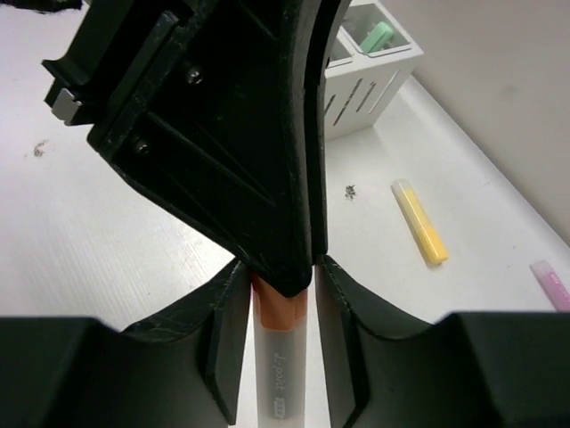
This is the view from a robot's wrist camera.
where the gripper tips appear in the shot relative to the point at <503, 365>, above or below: Above.
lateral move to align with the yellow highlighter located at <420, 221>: Right by 171 mm.
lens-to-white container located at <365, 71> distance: 371 mm.
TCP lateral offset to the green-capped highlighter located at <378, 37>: Right by 112 mm.
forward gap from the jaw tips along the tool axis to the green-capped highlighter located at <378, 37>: 344 mm.
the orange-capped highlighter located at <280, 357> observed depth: 151 mm.
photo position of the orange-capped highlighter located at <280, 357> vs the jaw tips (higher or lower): Lower.
